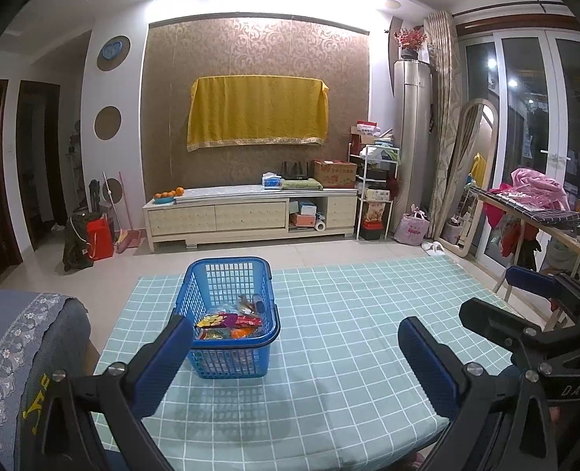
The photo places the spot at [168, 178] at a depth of 1.90 metres.
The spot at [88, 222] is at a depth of 1.42 metres.
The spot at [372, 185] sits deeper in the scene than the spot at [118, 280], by 0.57 metres.
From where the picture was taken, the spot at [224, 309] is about 0.50 metres away.
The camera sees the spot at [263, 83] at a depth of 1.70 metres.
